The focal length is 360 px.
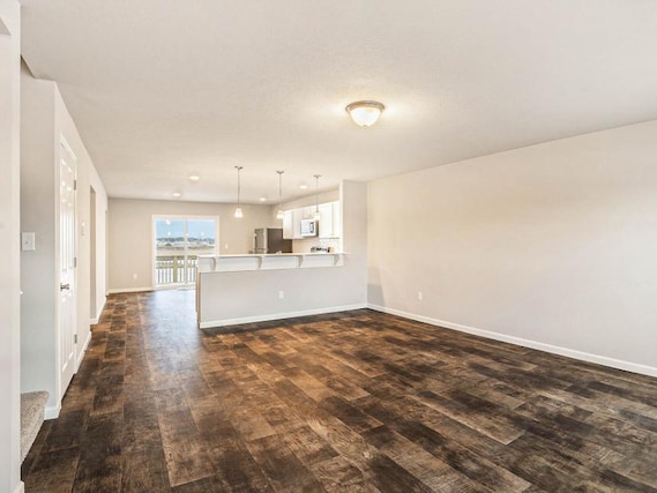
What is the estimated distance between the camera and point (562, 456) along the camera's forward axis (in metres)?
2.17

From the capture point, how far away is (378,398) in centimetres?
296

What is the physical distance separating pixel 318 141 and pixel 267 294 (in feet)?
9.23

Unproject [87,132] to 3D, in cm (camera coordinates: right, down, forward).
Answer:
(-252, -120, 380)

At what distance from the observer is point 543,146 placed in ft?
13.9

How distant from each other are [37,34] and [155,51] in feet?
2.03

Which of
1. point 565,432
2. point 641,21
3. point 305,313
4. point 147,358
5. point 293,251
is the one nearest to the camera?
point 641,21

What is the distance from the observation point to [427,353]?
415 cm

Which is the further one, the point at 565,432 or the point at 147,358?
the point at 147,358

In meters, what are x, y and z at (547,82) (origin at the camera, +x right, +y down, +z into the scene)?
(1.61, -1.21, 2.66)

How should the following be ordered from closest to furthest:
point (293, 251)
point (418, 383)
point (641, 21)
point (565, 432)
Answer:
point (641, 21) → point (565, 432) → point (418, 383) → point (293, 251)

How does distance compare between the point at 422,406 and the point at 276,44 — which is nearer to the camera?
the point at 276,44

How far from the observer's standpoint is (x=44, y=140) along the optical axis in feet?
8.64

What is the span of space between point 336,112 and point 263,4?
4.97 ft

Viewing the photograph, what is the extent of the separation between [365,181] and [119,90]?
4662 mm

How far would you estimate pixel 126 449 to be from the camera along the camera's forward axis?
224cm

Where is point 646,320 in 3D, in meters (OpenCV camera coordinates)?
(3.08, 0.72, 3.51)

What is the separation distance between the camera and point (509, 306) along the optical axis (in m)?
4.60

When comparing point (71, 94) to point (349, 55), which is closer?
point (349, 55)

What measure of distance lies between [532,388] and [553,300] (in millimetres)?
1419

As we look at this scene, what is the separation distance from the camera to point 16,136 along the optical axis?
1.74 metres

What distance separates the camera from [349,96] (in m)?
2.91

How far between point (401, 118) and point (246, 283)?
3.54 meters
